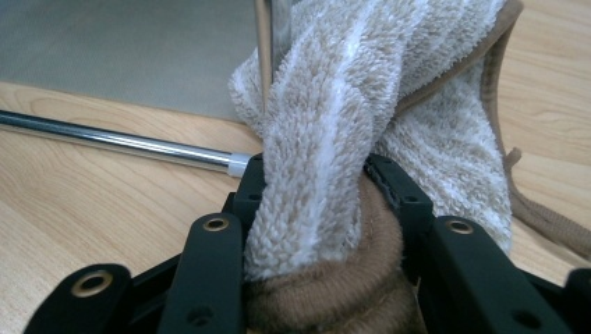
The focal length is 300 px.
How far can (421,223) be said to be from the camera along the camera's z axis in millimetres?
79

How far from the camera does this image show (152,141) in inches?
5.85

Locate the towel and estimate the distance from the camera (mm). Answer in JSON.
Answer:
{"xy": [335, 139], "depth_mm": 79}

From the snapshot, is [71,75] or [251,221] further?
[71,75]

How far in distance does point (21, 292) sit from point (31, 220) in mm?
31

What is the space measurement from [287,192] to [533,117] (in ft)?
0.584

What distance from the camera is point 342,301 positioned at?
6.4 centimetres

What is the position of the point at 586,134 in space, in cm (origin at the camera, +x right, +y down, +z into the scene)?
(16.5, -1.8, 17.1)

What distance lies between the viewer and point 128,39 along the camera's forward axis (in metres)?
0.206

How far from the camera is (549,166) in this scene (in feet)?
0.514

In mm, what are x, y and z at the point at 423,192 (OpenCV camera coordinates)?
(35, 7, 82)

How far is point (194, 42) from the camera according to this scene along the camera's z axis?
20.7cm

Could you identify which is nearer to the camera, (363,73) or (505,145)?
(363,73)

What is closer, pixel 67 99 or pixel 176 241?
pixel 176 241

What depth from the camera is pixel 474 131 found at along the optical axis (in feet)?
0.412

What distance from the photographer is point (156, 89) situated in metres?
0.178

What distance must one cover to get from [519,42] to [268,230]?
25.2cm

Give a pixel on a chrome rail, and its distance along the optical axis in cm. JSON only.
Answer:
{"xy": [119, 142], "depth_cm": 14.8}
